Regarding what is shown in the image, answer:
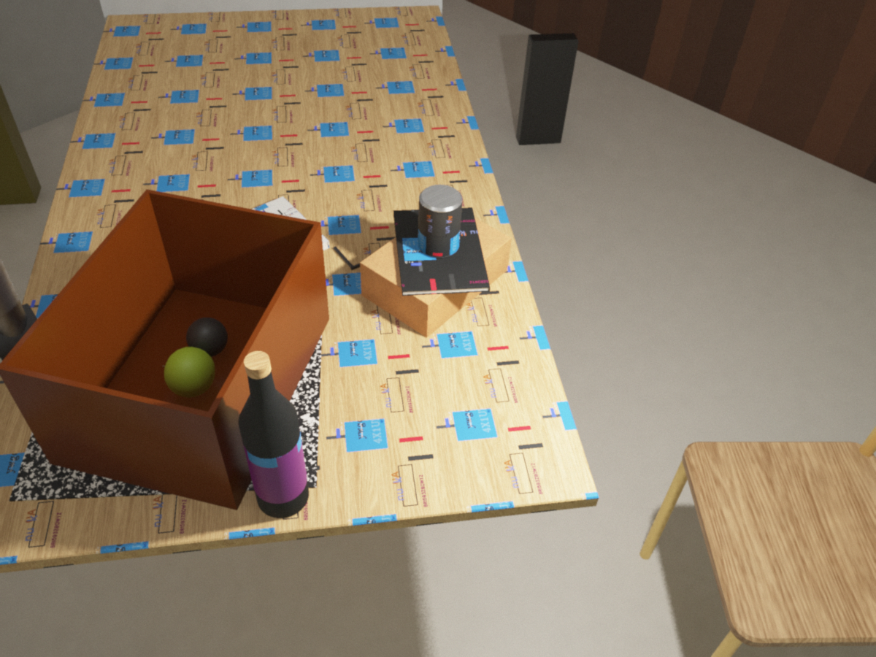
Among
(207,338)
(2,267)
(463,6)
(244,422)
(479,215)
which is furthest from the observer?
(463,6)

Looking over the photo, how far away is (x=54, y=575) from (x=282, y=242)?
119.8cm

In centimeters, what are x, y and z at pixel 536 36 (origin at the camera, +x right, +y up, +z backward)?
(37.3, 110.1, -300.0)

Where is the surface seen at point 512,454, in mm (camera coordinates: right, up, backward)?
(115, -196, -1237)

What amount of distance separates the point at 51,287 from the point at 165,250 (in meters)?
0.248

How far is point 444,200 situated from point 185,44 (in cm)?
113.4

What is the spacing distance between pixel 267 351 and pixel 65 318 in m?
0.295

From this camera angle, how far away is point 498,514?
3.882 ft

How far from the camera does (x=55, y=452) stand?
1162 mm

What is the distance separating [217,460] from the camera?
3.481ft

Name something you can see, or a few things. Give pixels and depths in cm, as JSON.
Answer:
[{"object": "bottle", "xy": [272, 443], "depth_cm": 101.2}, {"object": "hex key", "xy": [346, 260], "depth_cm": 152.2}]

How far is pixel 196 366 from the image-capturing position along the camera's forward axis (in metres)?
1.235

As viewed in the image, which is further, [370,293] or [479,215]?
[479,215]

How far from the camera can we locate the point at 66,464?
1179mm

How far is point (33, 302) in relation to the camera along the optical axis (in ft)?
4.673

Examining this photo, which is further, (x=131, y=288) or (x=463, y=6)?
(x=463, y=6)

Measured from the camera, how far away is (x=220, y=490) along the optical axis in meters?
1.119

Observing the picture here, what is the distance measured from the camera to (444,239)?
137.4 cm
